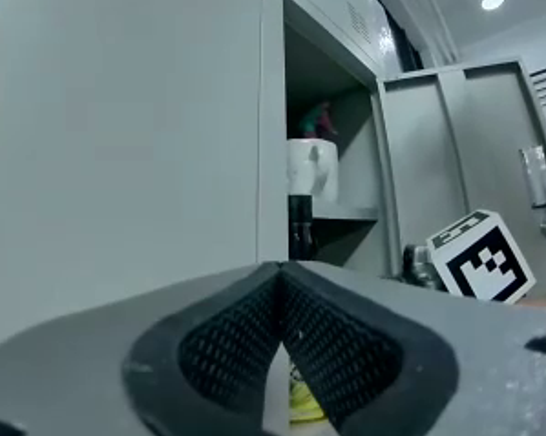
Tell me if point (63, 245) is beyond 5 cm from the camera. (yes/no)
Yes

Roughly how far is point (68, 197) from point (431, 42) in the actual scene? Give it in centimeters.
Roughly 560.8 cm

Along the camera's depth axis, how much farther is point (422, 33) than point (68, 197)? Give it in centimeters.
Roughly 348.9 cm

